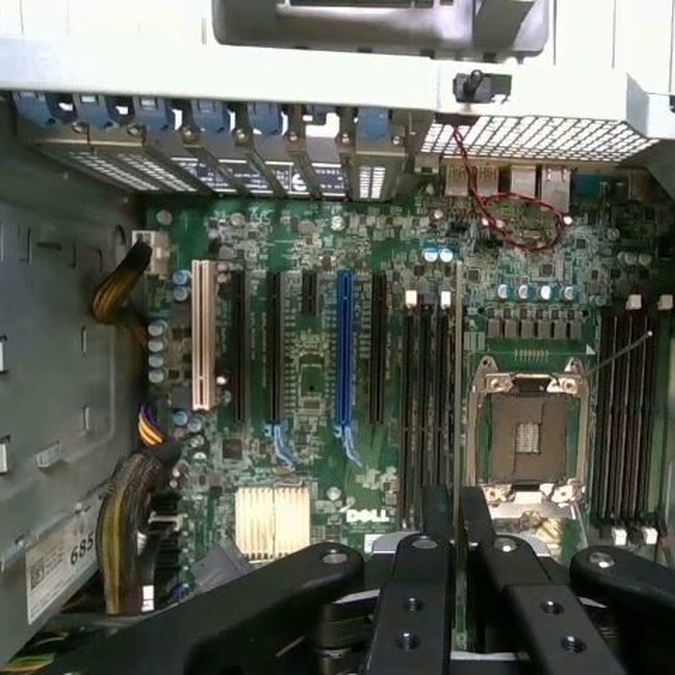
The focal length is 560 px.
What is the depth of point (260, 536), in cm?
34.0
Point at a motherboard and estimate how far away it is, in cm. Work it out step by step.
Position in the image: (353, 357)
Edges: (148, 390), (662, 361)
Size in pixels = √((662 - 148)² + (390 - 361)²) = 515 px
Real size ≈ 31.9 cm
Distance = focal length · real size / size in pixels = 560 · 31.9 / 515 = 34.7 cm
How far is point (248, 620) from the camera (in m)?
0.083
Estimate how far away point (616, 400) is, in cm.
35.4
